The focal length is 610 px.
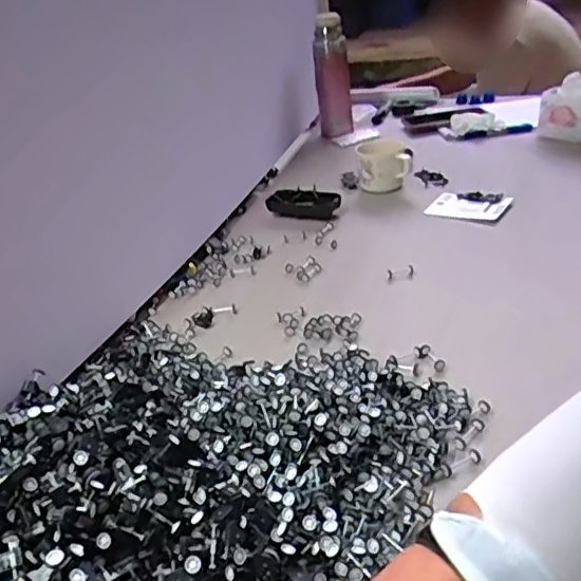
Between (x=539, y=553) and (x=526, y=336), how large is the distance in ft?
1.706

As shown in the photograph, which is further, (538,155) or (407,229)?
(538,155)

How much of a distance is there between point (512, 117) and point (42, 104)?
867 millimetres

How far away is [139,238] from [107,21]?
421 mm

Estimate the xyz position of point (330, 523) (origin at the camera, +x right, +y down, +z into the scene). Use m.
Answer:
(0.026, 0.151, 0.395)

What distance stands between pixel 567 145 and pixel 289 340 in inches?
25.15

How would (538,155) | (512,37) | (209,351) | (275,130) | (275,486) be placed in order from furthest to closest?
1. (512,37)
2. (275,130)
3. (538,155)
4. (209,351)
5. (275,486)

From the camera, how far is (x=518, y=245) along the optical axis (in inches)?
30.23

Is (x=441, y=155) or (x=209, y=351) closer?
(x=209, y=351)

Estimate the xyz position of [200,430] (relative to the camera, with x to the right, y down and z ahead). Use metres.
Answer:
(-0.072, 0.111, 0.482)

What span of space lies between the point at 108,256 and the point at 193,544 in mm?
1027

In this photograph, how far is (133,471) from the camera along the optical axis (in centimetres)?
43.2

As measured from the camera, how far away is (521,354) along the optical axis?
75.2 cm

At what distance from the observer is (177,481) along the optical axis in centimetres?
42.7

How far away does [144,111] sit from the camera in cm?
115.2

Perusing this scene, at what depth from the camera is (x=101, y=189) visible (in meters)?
1.244

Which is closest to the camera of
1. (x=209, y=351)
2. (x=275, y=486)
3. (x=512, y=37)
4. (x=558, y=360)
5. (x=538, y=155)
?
(x=275, y=486)

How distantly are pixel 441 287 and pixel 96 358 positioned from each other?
0.417m

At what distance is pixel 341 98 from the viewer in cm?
111.1

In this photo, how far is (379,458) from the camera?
0.465 meters

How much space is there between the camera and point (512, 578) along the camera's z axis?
248mm

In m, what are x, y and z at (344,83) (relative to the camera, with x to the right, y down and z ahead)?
(0.098, -0.373, 1.098)

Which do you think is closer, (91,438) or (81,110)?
(91,438)
